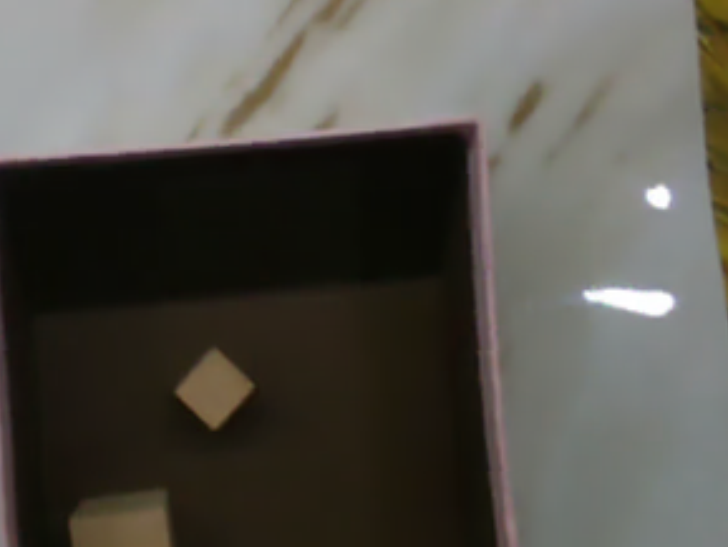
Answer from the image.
| point (625, 341)/point (129, 165) closer to camera | point (129, 165) |
| depth of point (678, 117) | 15.9 inches |
| distance from camera to point (399, 346) | 15.3 inches |
| est. distance point (399, 346) to point (102, 202) | 4.4 inches |
| point (598, 250) observed depth | 15.8 inches |
| sensor-to-point (159, 23) distance | 15.0 inches |
